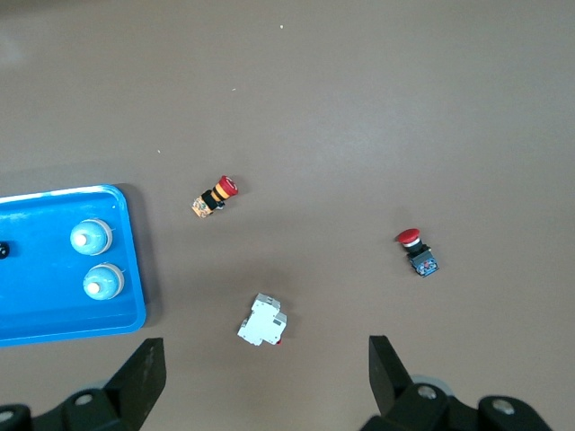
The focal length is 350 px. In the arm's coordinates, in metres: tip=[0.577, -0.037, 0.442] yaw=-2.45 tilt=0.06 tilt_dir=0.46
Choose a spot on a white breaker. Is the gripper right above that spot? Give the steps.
White breaker: pixel (262, 321)
Going straight down, the gripper lands at: (294, 224)
Gap right in the image: about -0.054 m
Gap up in the image: about -0.161 m
Image right, in the arm's axes = (cos(yaw), sin(yaw)) = (cos(-2.45), sin(-2.45)) = (-0.770, -0.638)
Image up, in the arm's axes = (-sin(yaw), cos(yaw)) = (0.638, -0.770)
Move = gap right * image right + gap up * image up = -0.054 * (-0.770, -0.638) + (-0.161) * (0.638, -0.770) = (-0.061, 0.158) m
Target = tip + move = (0.577, -0.037) + (-0.061, 0.158) = (0.516, 0.121) m
Distance to move = sqrt((-0.061)^2 + 0.158^2) = 0.169 m
Lined up (within 0.02 m)? 0.169 >= 0.02, so no
